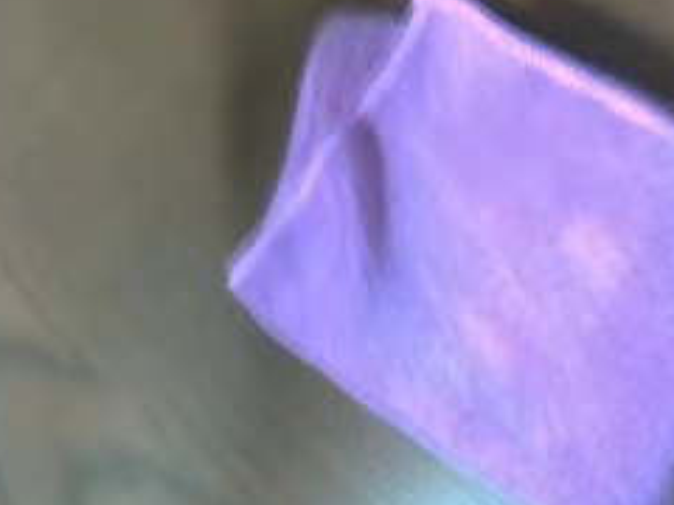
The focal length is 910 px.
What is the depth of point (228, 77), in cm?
37.3
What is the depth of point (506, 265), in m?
0.254
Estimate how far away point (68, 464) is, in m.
0.355
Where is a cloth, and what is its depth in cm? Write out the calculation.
Position in the image: (526, 262)
Edge pixels: (404, 430), (609, 82)
Apparent size = sqrt((609 - 404)**2 + (430 - 82)**2) = 404 px
Physical size ~ 11.1 cm
Depth = focal length * physical size / apparent size = 910 * 11.1 / 404 = 25.0 cm
